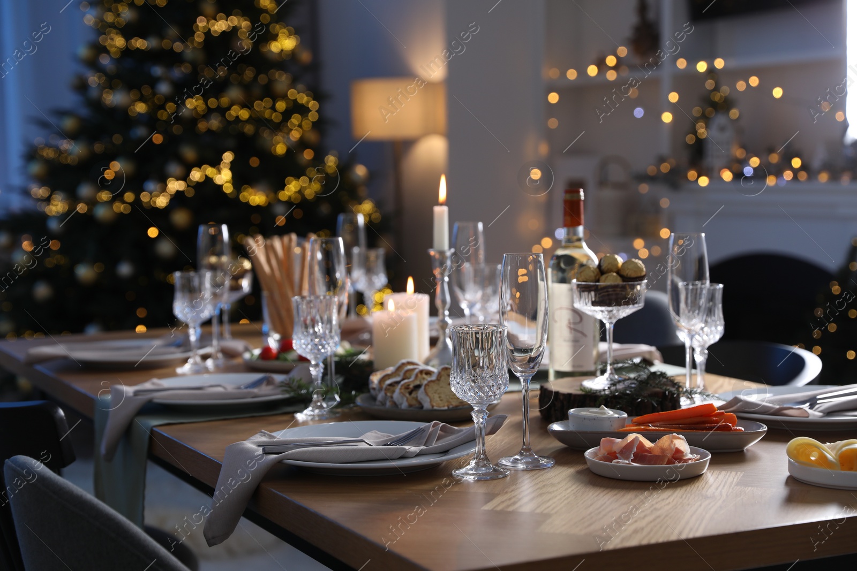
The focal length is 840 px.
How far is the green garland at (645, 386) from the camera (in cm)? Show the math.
Edge pixels: (581, 388), (697, 394)
Physical size ≈ 16.2 cm
Size in the image = sqrt((697 - 581)^2 + (394 - 388)^2) = 116 px
Distance from the camera = focal length * physical size / size in the image = 840 * 16.2 / 116 = 117.3 cm
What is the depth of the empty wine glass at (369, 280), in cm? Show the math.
Edge pixels: (356, 248), (361, 314)
Physical size ≈ 16.3 cm
Size in the image = sqrt((361 - 356)^2 + (314 - 248)^2) = 66 px
Distance from the camera = focal length * physical size / size in the image = 840 * 16.3 / 66 = 207.5 cm
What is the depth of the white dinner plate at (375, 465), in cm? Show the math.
Edge pixels: (284, 460), (465, 454)
Physical size ≈ 20.8 cm
Size in the image = sqrt((465 - 284)^2 + (460 - 454)^2) = 181 px
Distance from the camera = focal length * physical size / size in the image = 840 * 20.8 / 181 = 96.5 cm
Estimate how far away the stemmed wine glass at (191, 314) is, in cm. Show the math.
Edge pixels: (192, 271), (192, 374)
Physical size ≈ 21.0 cm
Size in the image = 374 - 271 = 103 px
Distance from the camera = focal length * physical size / size in the image = 840 * 21.0 / 103 = 171.3 cm
